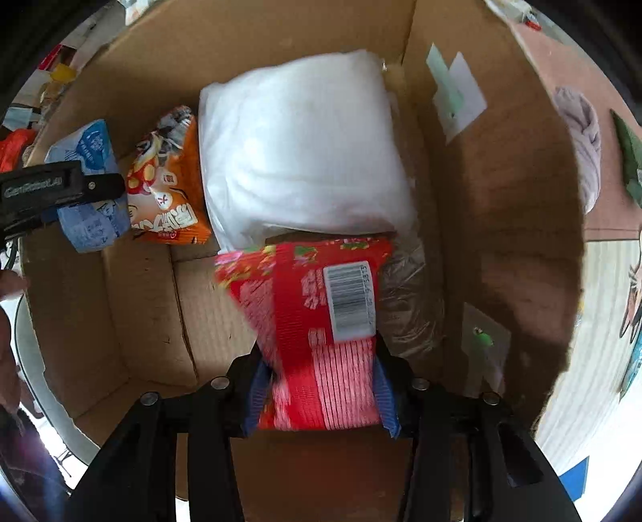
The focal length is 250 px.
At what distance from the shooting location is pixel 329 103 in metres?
0.082

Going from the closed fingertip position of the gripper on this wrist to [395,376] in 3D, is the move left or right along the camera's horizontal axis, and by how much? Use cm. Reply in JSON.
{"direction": "right", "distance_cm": 2.5}

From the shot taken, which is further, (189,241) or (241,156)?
(189,241)

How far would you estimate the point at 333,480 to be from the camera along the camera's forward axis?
9.9 centimetres

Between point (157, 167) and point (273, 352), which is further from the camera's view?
point (157, 167)

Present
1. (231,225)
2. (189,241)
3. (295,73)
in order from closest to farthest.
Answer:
1. (295,73)
2. (231,225)
3. (189,241)

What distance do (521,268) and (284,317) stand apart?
0.101m

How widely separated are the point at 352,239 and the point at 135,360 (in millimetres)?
264

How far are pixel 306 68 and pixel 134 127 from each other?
0.151 m

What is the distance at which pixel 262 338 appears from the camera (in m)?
0.092

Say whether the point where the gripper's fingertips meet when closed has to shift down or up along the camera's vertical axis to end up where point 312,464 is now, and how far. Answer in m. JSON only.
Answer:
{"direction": "down", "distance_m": 0.075}

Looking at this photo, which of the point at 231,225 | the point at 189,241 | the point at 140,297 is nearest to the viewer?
the point at 231,225

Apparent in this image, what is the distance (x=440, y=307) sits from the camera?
154mm

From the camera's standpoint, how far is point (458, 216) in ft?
0.414

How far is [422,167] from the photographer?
139 mm

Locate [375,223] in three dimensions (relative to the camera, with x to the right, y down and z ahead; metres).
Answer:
(0.024, -0.020, 0.099)

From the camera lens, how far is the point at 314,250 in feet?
0.325

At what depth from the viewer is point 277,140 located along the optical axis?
0.088 meters

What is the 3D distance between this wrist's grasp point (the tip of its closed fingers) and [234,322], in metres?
0.079

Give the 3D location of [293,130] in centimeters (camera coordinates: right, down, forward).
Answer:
(-1.0, -5.6, 8.6)

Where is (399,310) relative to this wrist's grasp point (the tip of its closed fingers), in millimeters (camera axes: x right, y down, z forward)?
(50, -13, 21)

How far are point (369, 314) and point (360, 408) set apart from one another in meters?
0.042

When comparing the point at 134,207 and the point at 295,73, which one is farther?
the point at 134,207

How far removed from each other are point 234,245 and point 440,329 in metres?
0.143

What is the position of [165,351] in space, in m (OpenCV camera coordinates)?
(-0.148, 0.077, 0.198)

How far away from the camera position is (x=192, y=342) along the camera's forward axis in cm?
18.9

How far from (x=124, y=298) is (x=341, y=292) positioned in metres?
0.232
